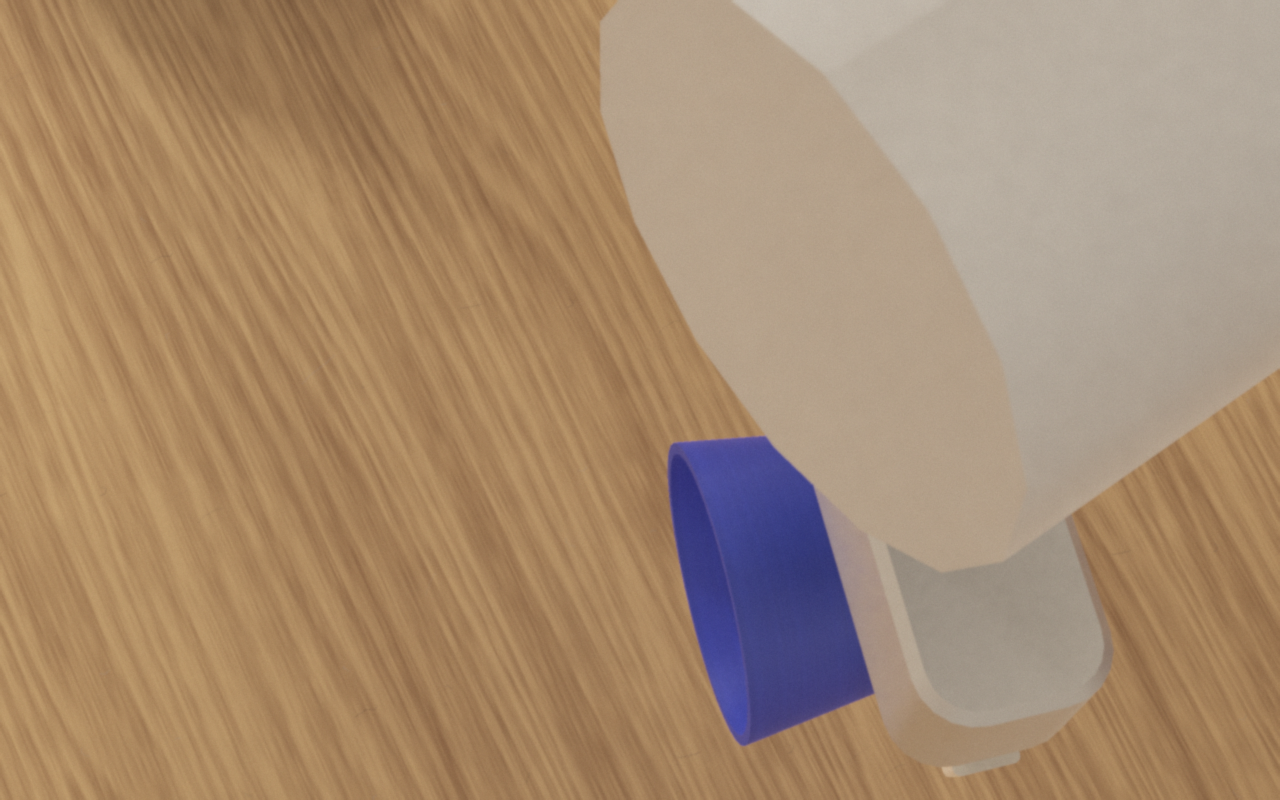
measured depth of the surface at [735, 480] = 23.6 in
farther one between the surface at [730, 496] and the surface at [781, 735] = The surface at [781, 735]
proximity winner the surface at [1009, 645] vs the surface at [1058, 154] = The surface at [1058, 154]
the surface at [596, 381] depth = 29.9 in
